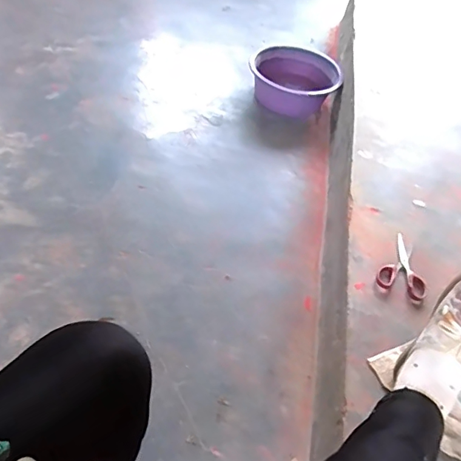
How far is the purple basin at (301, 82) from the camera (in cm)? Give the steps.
Opposite edges: (254, 80), (342, 80)
Actual size across the view ≈ 27.9 cm
Size in the image = 342 - 254 = 88 px
Focal length ≈ 470 px
Depth = focal length * actual size / size in the image = 470 * 27.9 / 88 = 149.0 cm
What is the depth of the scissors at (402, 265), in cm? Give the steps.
Opposite edges: (403, 237), (377, 286)
Actual size across the view ≈ 10.2 cm
Size in the image = sqrt((403 - 377)^2 + (286 - 237)^2) = 55 px
Depth = focal length * actual size / size in the image = 470 * 10.2 / 55 = 87.2 cm
